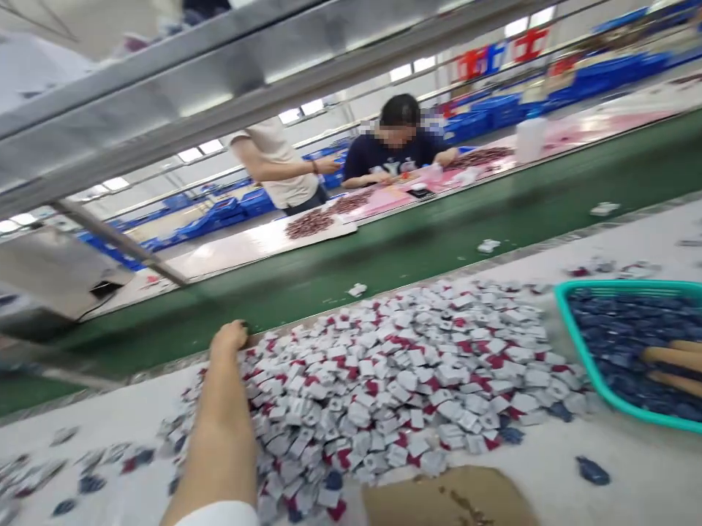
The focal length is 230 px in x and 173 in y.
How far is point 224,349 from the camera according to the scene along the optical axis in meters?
0.393

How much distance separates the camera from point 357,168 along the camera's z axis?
1168 mm

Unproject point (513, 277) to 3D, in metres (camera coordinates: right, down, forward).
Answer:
(0.294, 0.036, 0.441)

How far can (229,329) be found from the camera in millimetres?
476

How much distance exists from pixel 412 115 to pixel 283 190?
71.6 centimetres

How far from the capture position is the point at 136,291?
99.0cm

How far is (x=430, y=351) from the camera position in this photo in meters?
0.309

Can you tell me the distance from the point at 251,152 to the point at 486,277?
3.417ft

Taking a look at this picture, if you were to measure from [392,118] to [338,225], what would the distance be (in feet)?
2.005

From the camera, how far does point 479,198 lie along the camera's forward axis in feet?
2.483

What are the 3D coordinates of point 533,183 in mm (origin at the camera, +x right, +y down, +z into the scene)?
(553, -322, 747)

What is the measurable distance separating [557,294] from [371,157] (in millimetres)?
1117

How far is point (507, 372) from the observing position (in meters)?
0.285

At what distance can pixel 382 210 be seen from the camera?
864 mm

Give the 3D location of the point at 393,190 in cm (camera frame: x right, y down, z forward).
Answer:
(17.8, -41.2, 101.2)

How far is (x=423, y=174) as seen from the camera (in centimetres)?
98.9
